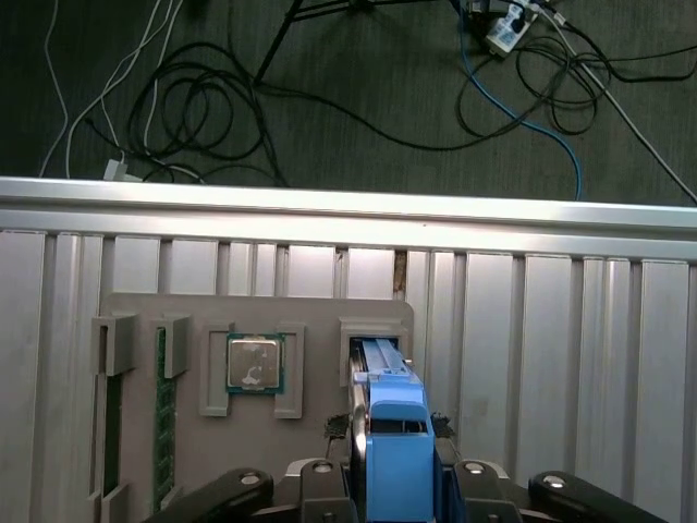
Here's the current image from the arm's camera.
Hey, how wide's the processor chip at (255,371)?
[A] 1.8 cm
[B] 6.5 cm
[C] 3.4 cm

C

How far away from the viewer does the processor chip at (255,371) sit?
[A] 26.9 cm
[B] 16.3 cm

A

